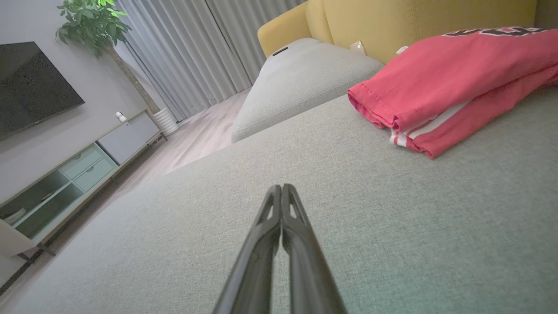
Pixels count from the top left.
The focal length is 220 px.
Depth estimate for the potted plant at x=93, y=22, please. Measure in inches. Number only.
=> 98.4
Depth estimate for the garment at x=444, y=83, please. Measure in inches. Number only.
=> 8.5
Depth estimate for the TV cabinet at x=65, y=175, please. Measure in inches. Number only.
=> 68.7
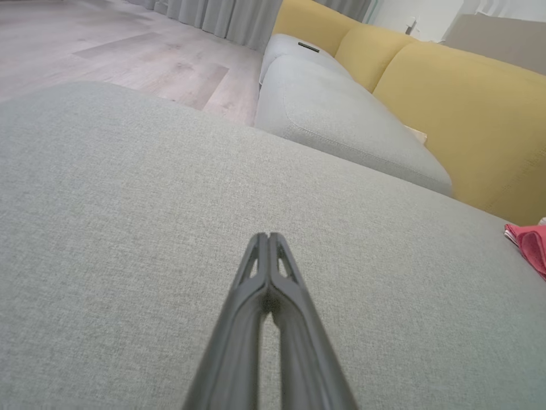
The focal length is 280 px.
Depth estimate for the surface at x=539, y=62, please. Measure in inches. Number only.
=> 41.0
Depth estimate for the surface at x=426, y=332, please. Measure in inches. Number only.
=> 9.3
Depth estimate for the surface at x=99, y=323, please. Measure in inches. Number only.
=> 6.2
